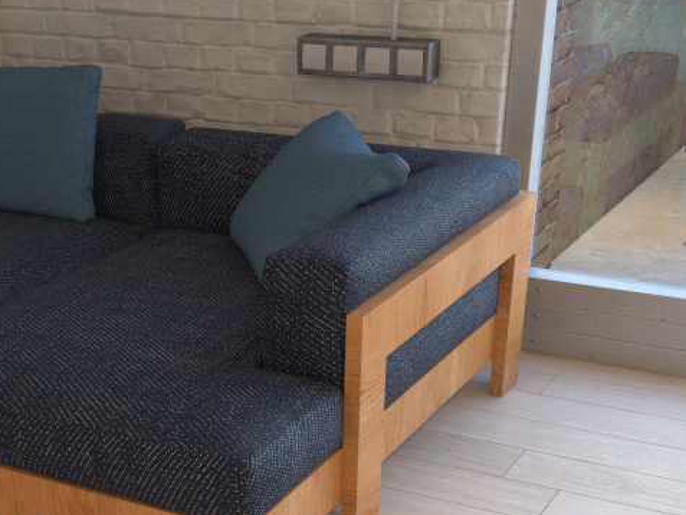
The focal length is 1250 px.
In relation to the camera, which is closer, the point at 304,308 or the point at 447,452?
the point at 304,308

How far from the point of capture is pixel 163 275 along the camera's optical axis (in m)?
3.18

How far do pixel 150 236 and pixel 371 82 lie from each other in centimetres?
79

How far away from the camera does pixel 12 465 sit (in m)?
2.56

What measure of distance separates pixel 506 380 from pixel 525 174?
1.93 ft

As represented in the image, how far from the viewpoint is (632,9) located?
3585 mm

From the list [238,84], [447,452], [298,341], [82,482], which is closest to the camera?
[82,482]

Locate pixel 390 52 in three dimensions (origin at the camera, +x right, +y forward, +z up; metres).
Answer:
(0.12, 3.71, 0.54)

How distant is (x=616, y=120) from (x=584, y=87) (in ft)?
0.41

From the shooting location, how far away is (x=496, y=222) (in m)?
3.24

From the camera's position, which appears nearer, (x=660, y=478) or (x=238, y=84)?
(x=660, y=478)

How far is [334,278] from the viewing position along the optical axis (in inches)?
102

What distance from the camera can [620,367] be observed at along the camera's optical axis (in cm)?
376

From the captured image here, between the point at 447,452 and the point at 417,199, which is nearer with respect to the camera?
the point at 417,199

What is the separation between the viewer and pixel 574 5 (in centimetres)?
365

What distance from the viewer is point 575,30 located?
366 cm

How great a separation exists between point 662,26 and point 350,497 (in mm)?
1580

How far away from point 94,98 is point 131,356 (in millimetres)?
1207

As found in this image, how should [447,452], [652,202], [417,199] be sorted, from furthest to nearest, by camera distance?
[652,202]
[447,452]
[417,199]

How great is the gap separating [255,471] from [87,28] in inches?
90.7

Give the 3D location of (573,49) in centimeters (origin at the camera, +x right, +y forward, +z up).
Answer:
(60, 368, 53)

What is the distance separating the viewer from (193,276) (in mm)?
3171

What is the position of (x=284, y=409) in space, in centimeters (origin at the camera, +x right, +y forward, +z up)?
(-11, 249, -29)
